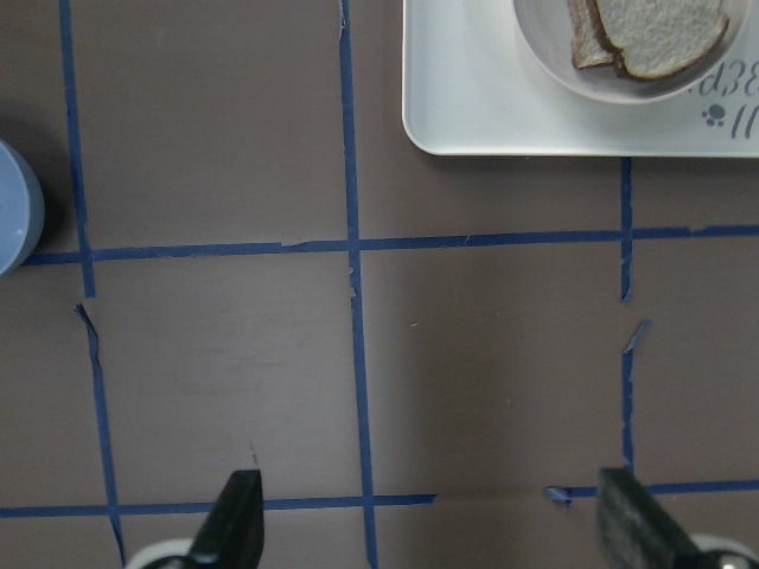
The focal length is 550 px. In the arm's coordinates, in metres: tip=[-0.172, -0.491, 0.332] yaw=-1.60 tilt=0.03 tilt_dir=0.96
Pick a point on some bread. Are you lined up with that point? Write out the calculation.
Bread: pixel (657, 38)
Spot straight below the gripper: (404, 315)
Gap right in the picture ≈ 0.202 m
Gap up in the picture ≈ 0.228 m
Picture right, in the arm's axes = (cos(yaw), sin(yaw)) = (cos(-1.60), sin(-1.60)) = (-0.029, -1.000)
Picture up, in the arm's axes = (-sin(yaw), cos(yaw)) = (1.000, -0.029)
Move = gap right * picture right + gap up * picture up = 0.202 * (-0.029, -1.000) + 0.228 * (1.000, -0.029) = (0.222, -0.209) m
New position = tip + move = (-0.172, -0.491) + (0.222, -0.209) = (0.050, -0.700) m
Length of the move = sqrt(0.222^2 + (-0.209)^2) = 0.305 m
Lined up (within 0.02 m)? 0.305 >= 0.02, so no
